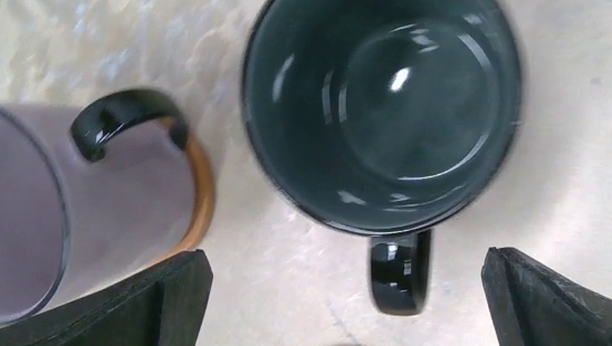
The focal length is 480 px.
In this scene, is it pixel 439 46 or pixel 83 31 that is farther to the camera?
pixel 83 31

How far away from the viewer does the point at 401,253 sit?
0.535 ft

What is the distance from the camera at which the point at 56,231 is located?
10.19 inches

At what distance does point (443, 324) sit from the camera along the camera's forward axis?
23.0 centimetres

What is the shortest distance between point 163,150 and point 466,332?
172 mm

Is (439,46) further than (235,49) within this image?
No

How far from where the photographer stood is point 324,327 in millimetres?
255

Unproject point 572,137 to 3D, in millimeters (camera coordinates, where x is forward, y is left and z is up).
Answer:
(199, -118, 16)

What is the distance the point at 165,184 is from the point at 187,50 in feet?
0.26

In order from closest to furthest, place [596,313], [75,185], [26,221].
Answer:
[596,313]
[75,185]
[26,221]

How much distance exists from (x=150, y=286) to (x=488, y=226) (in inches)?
6.23

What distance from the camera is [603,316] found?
8.2 cm

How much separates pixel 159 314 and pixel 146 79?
0.631 feet

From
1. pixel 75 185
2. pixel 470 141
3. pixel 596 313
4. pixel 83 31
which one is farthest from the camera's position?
pixel 83 31

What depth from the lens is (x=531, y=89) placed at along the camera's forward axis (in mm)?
204

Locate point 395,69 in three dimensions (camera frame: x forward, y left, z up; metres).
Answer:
(0.220, -0.042, 0.048)

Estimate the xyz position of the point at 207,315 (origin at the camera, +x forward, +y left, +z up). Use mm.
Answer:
(283, 55, -81)

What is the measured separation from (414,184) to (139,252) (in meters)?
0.13

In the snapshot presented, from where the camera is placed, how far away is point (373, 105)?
0.742 feet

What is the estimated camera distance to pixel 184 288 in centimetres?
13.4

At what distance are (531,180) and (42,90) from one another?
0.28 metres

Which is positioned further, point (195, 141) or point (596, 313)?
point (195, 141)

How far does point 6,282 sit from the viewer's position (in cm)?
22.7
